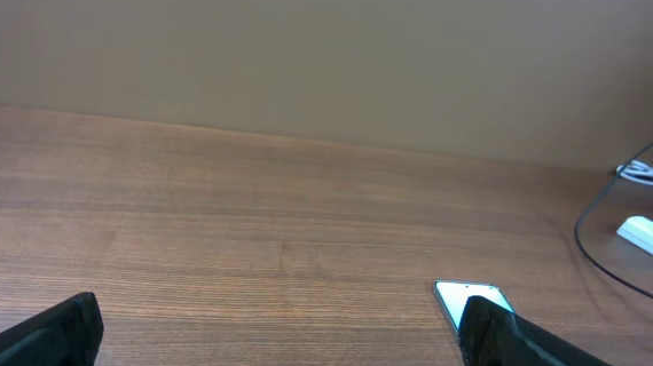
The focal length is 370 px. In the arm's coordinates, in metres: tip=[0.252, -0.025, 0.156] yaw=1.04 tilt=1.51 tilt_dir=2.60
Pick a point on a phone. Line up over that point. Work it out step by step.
Phone: at (453, 291)
Where the gripper would land: below the picture
Gap right in the picture ≈ 0.190 m
Gap up in the picture ≈ 0.192 m
Picture right, in the arm's axes = (cos(yaw), sin(yaw)) = (cos(1.04), sin(1.04)) = (0.506, 0.862)
Picture up, in the arm's axes = (-sin(yaw), cos(yaw)) = (-0.862, 0.506)
Move = gap right × picture right + gap up × picture up = 0.190 × (0.506, 0.862) + 0.192 × (-0.862, 0.506) = (-0.069, 0.261) m
Target = tip + move = (0.252, -0.025) + (-0.069, 0.261) = (0.183, 0.236) m
Length of the move = √((-0.069)² + 0.261²) = 0.270 m
Already lined up (within 0.02 m)? 0.270 ≥ 0.02, so no
